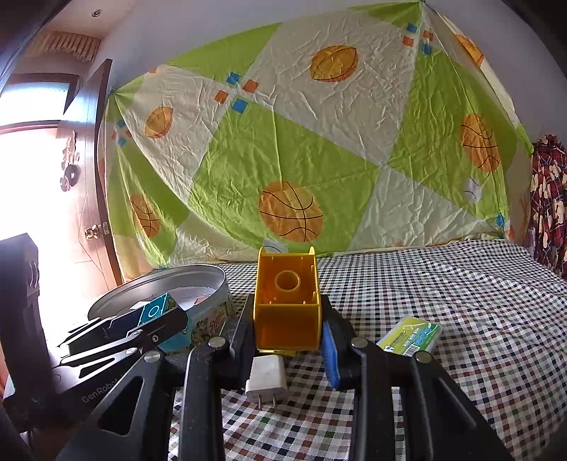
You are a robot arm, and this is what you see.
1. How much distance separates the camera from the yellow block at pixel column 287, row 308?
Approximately 9.6cm.
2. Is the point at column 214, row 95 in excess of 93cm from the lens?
Nope.
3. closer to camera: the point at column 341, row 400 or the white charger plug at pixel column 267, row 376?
That's the point at column 341, row 400.
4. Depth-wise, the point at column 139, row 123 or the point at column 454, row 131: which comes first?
The point at column 454, row 131 is nearer the lens.
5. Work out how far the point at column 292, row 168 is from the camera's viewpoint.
It's roughly 49.3cm from the lens.
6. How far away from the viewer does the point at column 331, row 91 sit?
Approximately 42.2cm.
